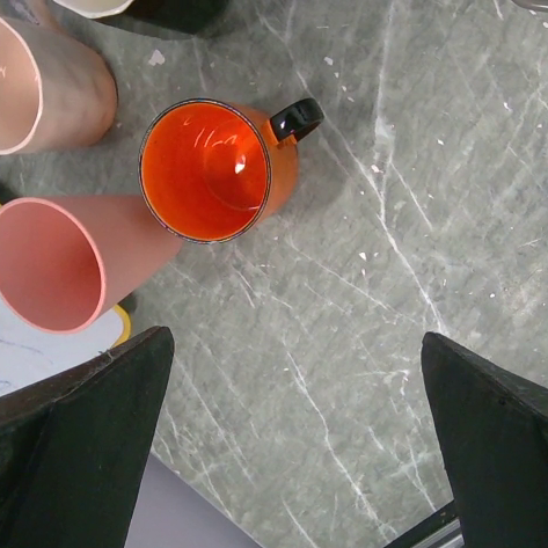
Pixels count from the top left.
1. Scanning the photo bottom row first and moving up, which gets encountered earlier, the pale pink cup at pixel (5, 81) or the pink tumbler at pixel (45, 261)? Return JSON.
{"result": "the pink tumbler"}
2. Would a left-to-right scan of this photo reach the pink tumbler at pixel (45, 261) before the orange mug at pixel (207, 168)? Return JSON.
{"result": "yes"}
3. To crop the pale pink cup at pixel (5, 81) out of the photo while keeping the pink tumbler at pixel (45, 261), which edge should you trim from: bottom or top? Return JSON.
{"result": "top"}
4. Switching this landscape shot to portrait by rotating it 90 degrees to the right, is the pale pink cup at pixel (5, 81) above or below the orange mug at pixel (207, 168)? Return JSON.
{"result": "above"}
